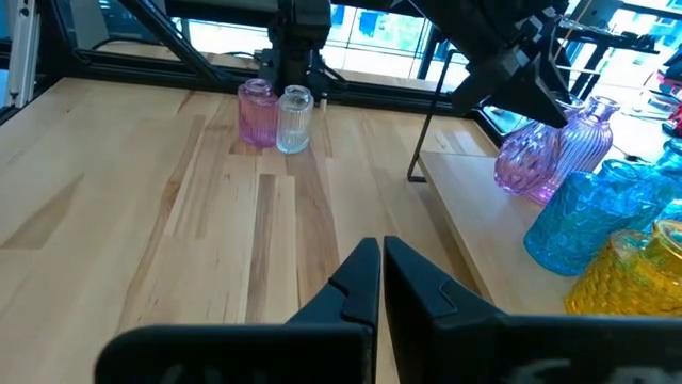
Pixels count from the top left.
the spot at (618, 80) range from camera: 367.7 cm
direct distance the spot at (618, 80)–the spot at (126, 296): 477.1 cm
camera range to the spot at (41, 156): 39.8 cm
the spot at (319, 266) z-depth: 34.9 cm
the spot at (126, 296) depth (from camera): 28.7 cm
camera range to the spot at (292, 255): 35.3 cm
